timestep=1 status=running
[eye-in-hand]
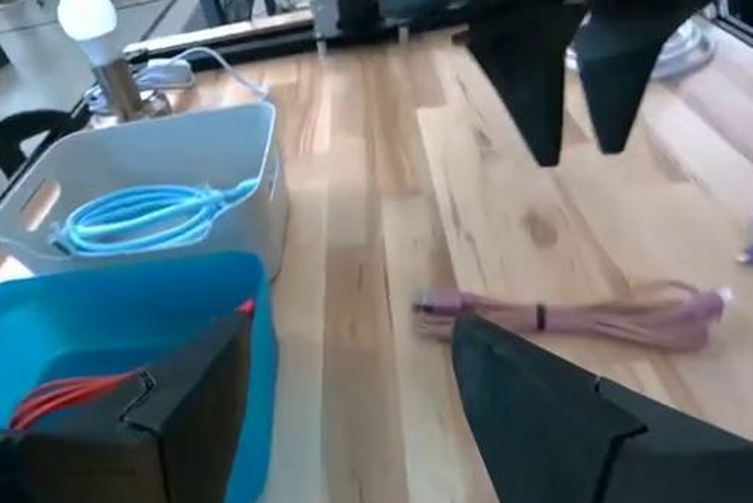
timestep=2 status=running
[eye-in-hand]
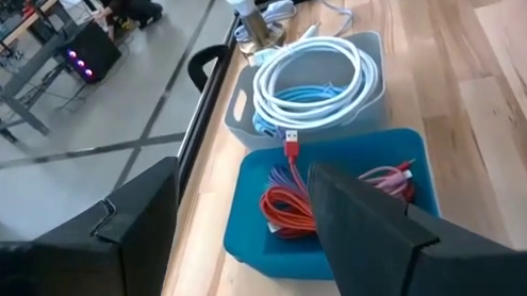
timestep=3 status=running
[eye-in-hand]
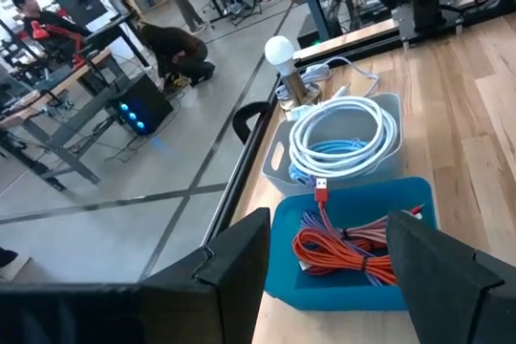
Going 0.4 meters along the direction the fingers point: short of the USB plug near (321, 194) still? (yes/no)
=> No
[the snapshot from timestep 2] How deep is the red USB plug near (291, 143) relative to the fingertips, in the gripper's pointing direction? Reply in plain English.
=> 0.250 meters forward.
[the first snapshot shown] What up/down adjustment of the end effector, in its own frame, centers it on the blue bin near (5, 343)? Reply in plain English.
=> Move 0.105 meters down.
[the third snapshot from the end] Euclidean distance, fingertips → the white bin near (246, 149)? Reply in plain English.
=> It measures 0.341 meters.
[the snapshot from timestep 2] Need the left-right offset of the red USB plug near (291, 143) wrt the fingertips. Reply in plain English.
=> 0.070 meters right, roughly.
